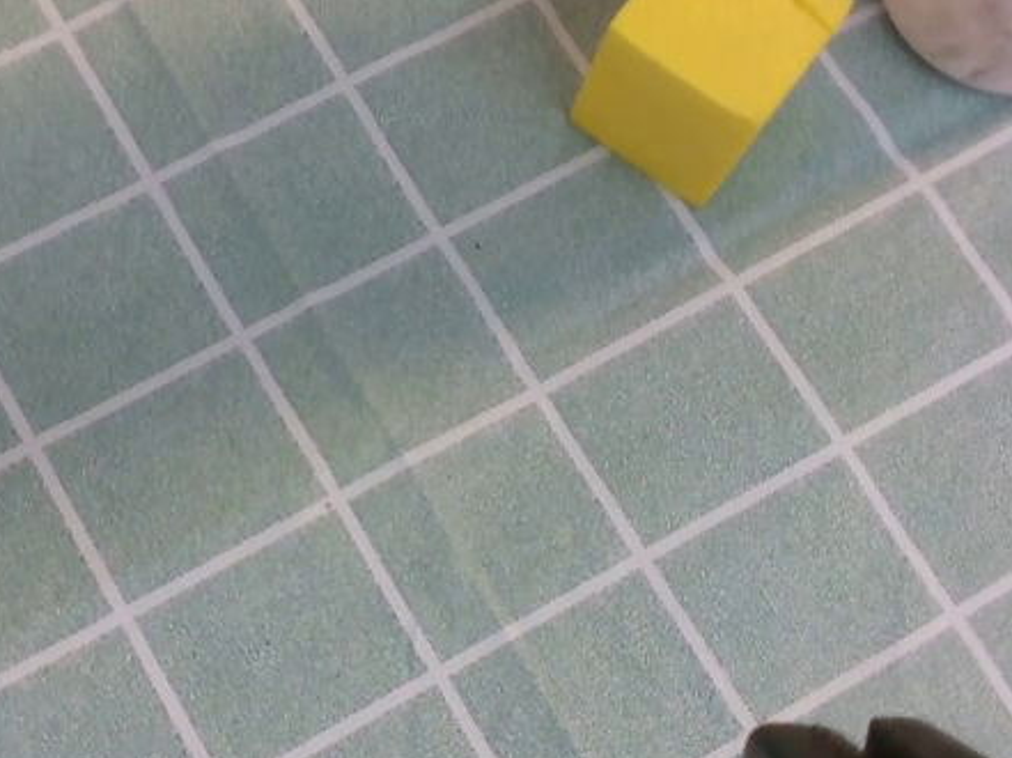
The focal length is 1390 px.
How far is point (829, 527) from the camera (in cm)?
28.2
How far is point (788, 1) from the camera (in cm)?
27.1
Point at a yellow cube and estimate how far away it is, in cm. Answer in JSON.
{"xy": [726, 21], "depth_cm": 27.0}
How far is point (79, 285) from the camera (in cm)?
29.0
